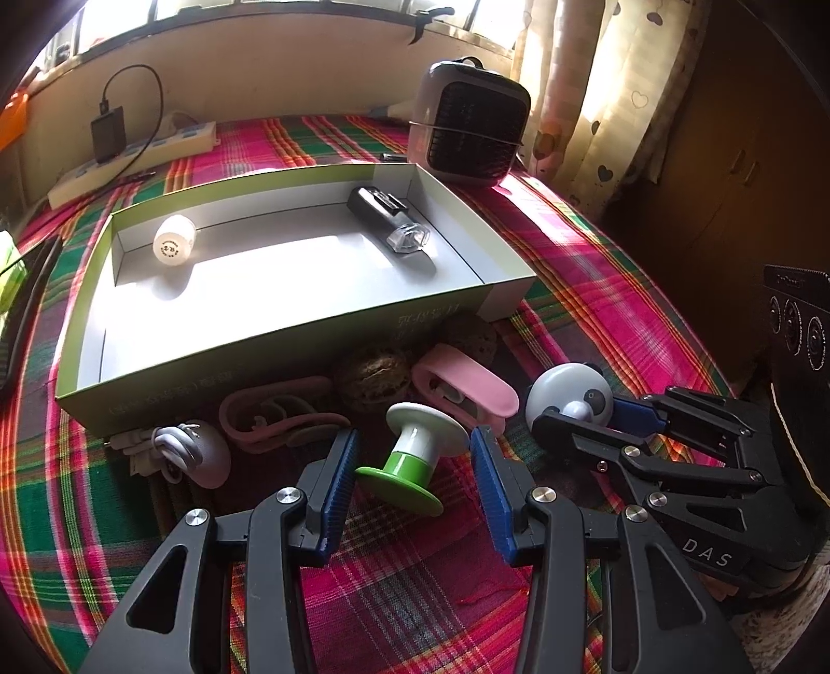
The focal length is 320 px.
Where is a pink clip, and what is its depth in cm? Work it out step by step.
Position in the image: (447, 377)
Edges: (419, 361), (506, 418)
Size in the image = √((506 − 419)² + (418 − 361)²) = 104 px
Real size ≈ 4.4 cm
Distance = focal length × real size ÷ size in the image = 320 × 4.4 ÷ 104 = 13.5 cm
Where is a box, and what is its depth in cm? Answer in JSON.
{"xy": [284, 284], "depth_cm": 16.7}
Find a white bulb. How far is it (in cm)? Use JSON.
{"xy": [174, 239], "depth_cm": 14.2}
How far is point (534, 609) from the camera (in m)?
0.044
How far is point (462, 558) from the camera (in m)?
0.107
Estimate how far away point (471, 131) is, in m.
0.253
